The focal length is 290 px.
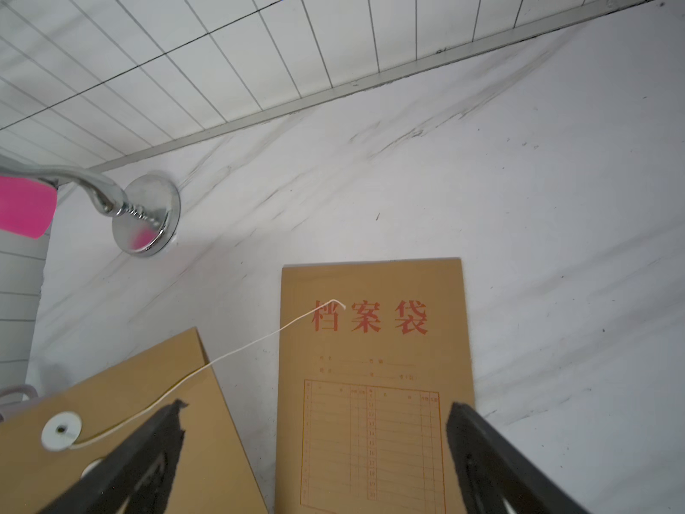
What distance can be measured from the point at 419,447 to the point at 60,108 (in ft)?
2.437

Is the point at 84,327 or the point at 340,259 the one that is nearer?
the point at 340,259

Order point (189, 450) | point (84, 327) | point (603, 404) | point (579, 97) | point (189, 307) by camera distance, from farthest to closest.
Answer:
point (84, 327) > point (189, 307) > point (579, 97) > point (603, 404) > point (189, 450)

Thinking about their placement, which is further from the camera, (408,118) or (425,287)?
(408,118)

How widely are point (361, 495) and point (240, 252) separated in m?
0.348

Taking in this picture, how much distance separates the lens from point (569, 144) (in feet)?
1.221

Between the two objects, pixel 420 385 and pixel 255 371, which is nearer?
pixel 420 385

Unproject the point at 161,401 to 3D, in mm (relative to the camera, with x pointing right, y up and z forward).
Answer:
(-170, -126, 253)

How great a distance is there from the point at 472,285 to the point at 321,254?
7.81 inches

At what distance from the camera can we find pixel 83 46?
36.8 centimetres

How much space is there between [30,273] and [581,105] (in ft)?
3.482

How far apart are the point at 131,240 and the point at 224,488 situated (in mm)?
433

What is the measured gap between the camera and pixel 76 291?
1.753ft

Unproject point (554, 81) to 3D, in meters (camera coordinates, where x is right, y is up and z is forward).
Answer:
(0.265, 0.208, 0.394)

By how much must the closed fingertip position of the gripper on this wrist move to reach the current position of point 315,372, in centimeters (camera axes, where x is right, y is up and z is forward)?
(-2.9, -9.4, 29.1)

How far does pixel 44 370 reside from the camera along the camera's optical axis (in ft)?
1.678

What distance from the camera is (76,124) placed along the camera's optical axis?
1.609ft

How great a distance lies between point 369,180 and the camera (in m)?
0.427

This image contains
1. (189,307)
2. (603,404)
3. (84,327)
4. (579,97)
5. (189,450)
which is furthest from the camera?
(84,327)

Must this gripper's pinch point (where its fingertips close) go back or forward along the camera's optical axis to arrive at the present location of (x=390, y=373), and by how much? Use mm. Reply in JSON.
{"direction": "forward", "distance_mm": 268}

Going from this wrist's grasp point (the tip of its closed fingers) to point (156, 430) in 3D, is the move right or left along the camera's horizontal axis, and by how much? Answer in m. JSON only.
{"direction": "left", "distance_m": 0.042}

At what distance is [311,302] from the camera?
1.337ft

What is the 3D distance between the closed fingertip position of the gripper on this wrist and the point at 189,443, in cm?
23.7

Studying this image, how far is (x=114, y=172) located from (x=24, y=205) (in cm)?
23.0

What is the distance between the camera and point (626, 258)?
13.19 inches

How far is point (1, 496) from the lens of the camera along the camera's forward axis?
197mm

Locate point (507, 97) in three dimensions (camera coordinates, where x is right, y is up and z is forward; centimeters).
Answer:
(21.4, 19.6, 40.3)
